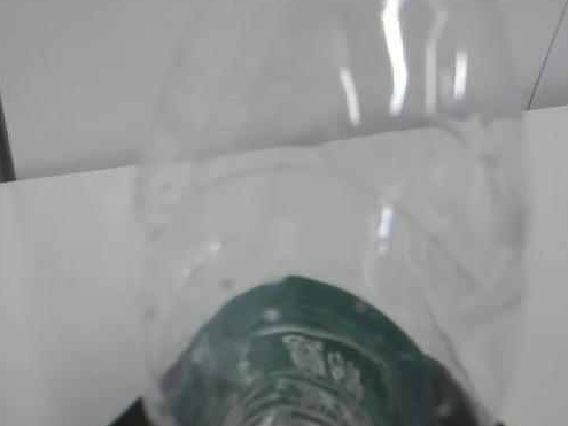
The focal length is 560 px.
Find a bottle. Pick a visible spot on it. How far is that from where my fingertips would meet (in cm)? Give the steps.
Where the fingertips would meet: at (311, 380), depth ~ 12.0 cm
Bottle: at (296, 80), depth ~ 35.8 cm
Forward = object depth - fingertip depth = 35.8 - 12.0 = 23.8 cm
Right of the fingertips ~ -0.5 cm
Down from the fingertips ~ -12.7 cm
Straight-line distance = sqrt(forward**2 + right**2 + down**2) = sqrt(23.8**2 + (-0.5)**2 + (-12.7)**2) = 27.0 cm
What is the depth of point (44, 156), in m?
0.307
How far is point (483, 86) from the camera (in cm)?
45.2
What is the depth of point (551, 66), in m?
0.475
